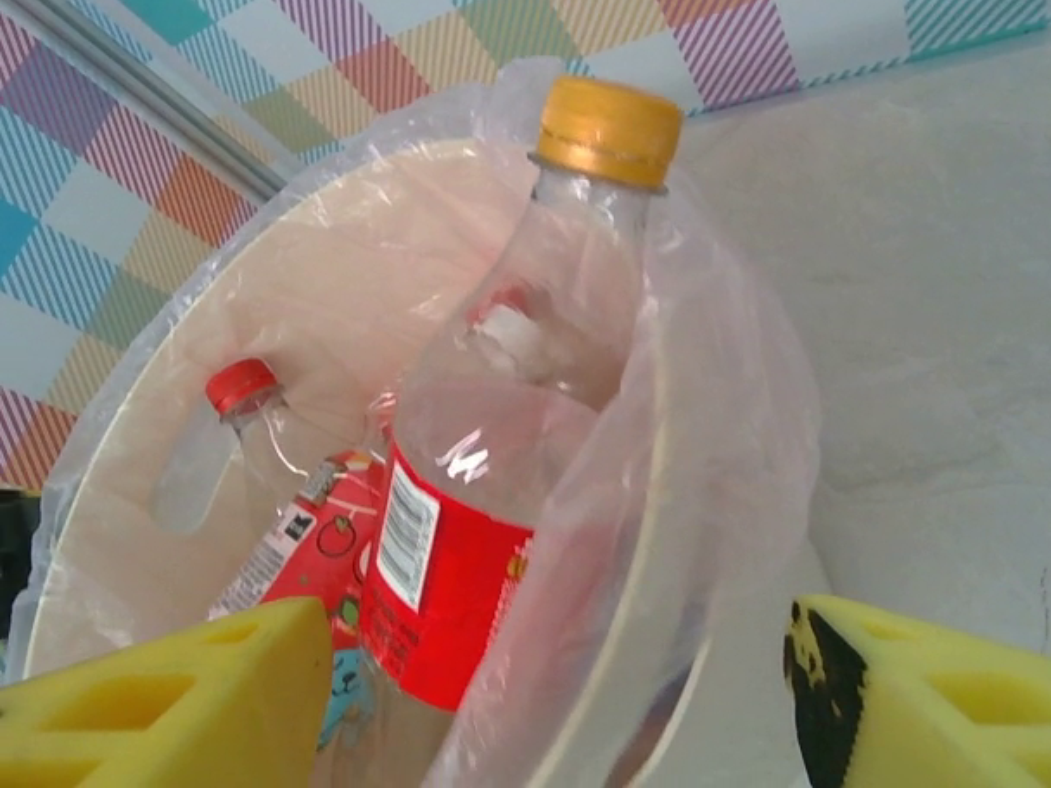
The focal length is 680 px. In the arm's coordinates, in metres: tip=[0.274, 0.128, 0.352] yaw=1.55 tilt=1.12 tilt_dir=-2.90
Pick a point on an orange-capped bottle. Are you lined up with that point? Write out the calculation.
Orange-capped bottle: at (502, 476)
Spot straight below the gripper: (881, 773)
Gap right in the picture ≈ -0.031 m
Gap up in the picture ≈ 0.044 m
Picture right, in the arm's axes = (cos(yaw), sin(yaw)) = (cos(1.55), sin(1.55)) = (0.021, 1.000)
Picture up, in the arm's axes = (-sin(yaw), cos(yaw)) = (-1.000, 0.021)
Move = gap right × picture right + gap up × picture up = -0.031 × (0.021, 1.000) + 0.044 × (-1.000, 0.021) = (-0.045, -0.030) m
New position = tip + move = (0.274, 0.128) + (-0.045, -0.030) = (0.229, 0.098) m
Distance to move = √((-0.045)² + (-0.030)²) = 0.054 m
Lined up (within 0.02 m)? 0.054 ≥ 0.02, so no
